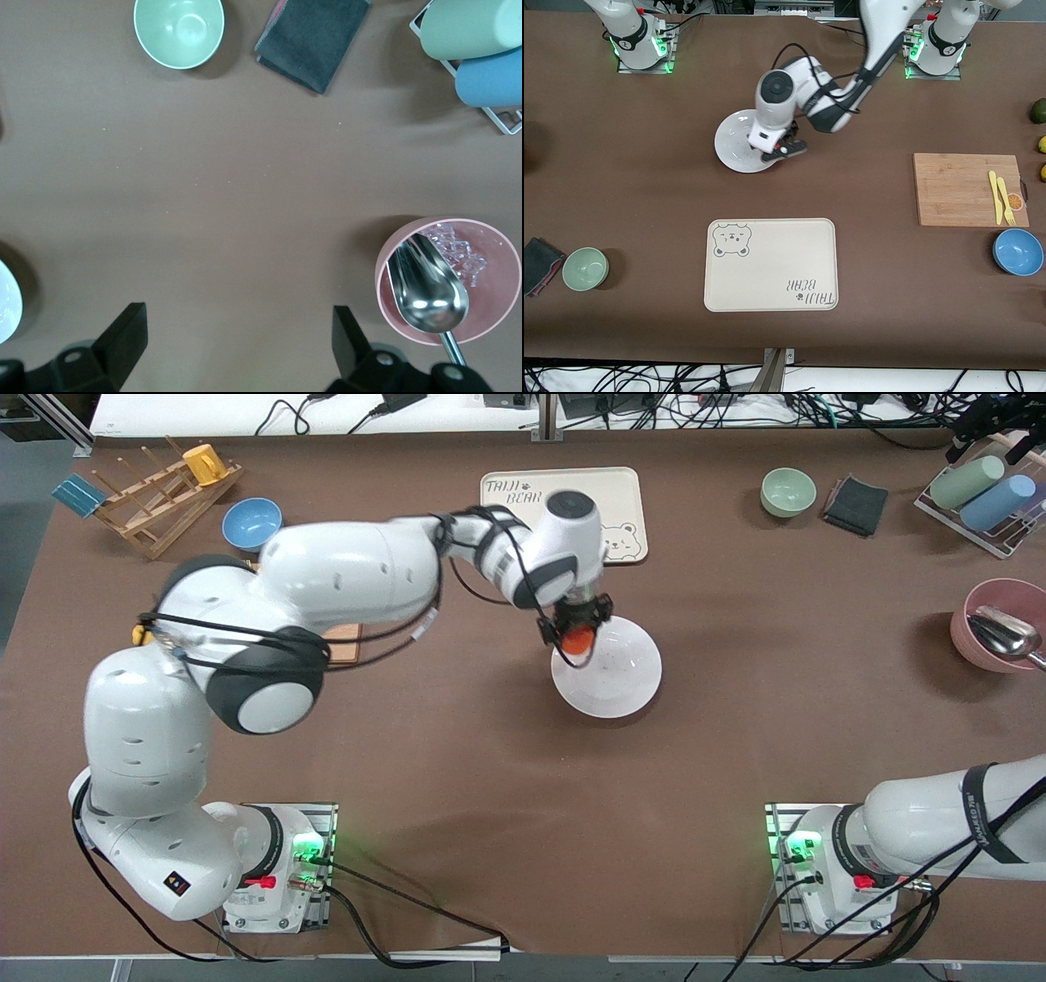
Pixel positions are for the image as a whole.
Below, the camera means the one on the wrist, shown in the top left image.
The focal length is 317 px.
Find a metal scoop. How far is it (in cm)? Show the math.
Pixel: (426, 291)
Edge pixels: (408, 322), (461, 283)
Span in pixels = sqrt((461 - 408)**2 + (322 - 283)**2) = 66 px
True span ~ 9.4 cm
Distance = focal length * true span / span in pixels = 317 * 9.4 / 66 = 45.1 cm
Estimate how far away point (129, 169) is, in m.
0.514
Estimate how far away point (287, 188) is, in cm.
51.0
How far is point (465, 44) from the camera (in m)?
0.351
